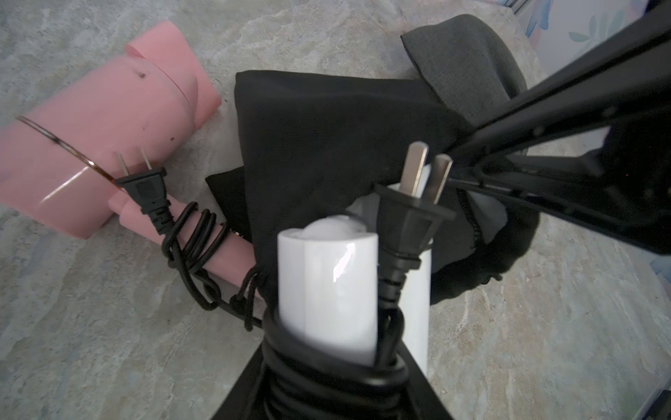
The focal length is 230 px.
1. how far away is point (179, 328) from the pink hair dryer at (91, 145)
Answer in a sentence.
Measured in 3D, the distance from the pink hair dryer at (91, 145) to point (179, 328) is 13.3 centimeters.
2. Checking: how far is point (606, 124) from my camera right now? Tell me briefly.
Measured from the camera, point (606, 124) is 6.8 centimeters away.
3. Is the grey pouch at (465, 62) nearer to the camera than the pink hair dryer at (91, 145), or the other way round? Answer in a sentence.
In the comparison between the pink hair dryer at (91, 145) and the grey pouch at (465, 62), the closer to the camera is the pink hair dryer.
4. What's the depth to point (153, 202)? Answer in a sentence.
Relative to the camera, point (153, 202) sits at a depth of 15.2 centimeters.
